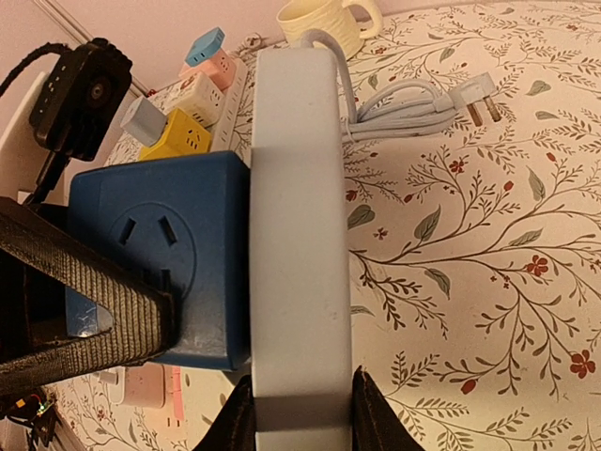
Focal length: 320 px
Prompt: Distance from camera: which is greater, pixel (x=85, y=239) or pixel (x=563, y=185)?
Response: pixel (x=563, y=185)

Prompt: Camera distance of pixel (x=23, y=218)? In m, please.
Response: 0.067

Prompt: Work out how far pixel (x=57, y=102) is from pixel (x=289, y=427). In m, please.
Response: 0.144

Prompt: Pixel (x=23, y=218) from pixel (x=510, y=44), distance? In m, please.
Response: 0.429

